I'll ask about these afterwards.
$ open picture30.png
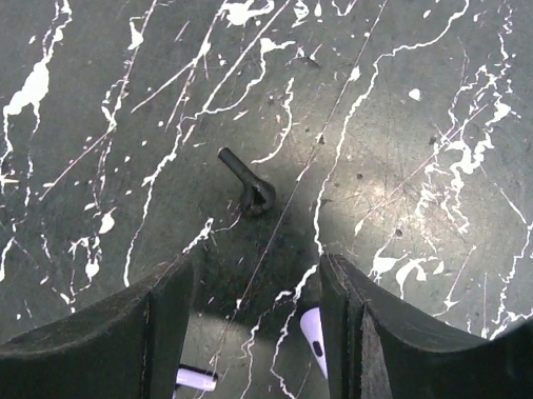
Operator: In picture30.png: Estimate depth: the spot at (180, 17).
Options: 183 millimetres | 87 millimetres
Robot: 183 millimetres
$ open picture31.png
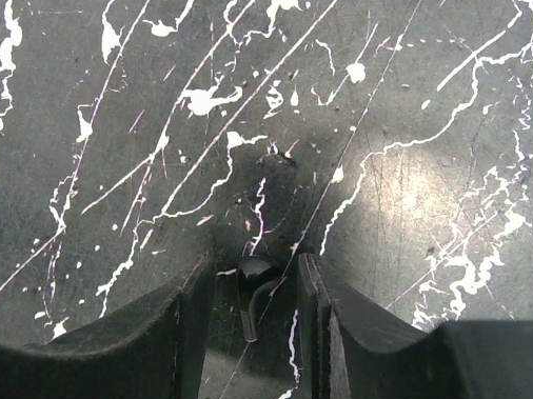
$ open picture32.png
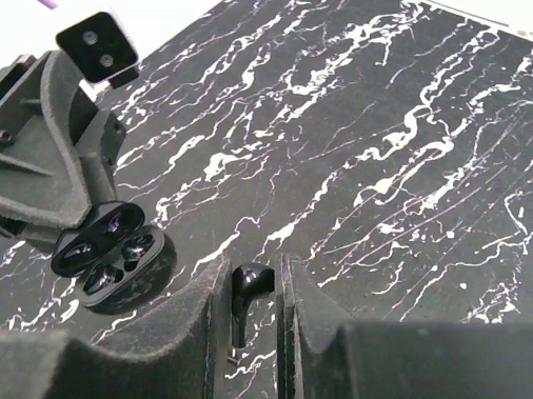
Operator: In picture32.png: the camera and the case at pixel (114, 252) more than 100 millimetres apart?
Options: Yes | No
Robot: Yes
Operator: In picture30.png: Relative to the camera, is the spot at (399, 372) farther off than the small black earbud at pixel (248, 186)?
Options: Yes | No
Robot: No
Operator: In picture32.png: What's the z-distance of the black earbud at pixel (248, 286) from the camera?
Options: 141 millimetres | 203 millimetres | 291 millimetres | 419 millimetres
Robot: 141 millimetres
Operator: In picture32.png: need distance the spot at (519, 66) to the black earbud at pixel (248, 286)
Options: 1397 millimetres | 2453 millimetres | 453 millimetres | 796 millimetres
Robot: 453 millimetres
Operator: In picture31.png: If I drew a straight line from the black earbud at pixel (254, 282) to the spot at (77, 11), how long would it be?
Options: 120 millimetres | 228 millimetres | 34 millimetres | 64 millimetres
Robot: 120 millimetres
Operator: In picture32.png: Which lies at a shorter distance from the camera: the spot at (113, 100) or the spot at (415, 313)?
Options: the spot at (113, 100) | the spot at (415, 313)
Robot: the spot at (415, 313)
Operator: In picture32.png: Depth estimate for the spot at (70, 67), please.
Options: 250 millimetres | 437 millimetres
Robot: 250 millimetres
